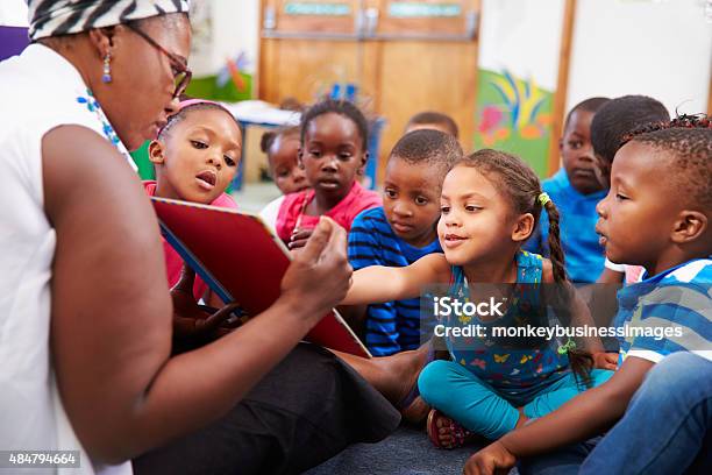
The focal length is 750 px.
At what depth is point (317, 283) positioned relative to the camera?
0.87 meters

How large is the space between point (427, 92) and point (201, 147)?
432cm

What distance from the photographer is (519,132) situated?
208 inches

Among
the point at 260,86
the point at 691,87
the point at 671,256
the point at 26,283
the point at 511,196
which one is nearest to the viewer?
the point at 26,283

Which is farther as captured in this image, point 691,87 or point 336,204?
point 691,87

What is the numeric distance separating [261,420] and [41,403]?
331 mm

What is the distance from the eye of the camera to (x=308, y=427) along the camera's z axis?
1.09 m

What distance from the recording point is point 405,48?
19.4 ft

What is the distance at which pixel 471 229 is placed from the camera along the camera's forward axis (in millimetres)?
1470

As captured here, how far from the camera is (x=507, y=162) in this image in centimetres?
150

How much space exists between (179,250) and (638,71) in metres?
4.20

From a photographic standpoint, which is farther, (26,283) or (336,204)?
(336,204)

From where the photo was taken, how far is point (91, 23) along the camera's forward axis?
888 mm

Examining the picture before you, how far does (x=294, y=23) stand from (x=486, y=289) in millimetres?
5150

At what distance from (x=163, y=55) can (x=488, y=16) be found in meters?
4.86

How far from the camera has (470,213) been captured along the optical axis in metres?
1.48

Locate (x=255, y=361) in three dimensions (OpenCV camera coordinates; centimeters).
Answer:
(-11, 14, 82)

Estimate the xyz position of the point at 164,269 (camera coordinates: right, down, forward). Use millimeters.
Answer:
(-205, 34, 798)

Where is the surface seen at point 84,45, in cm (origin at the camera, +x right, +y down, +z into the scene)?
(-33, -23, 91)

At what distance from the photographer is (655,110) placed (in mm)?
2174

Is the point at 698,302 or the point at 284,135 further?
the point at 284,135

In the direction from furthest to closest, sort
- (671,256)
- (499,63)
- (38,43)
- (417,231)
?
1. (499,63)
2. (417,231)
3. (671,256)
4. (38,43)

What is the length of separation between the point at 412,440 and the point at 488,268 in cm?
41
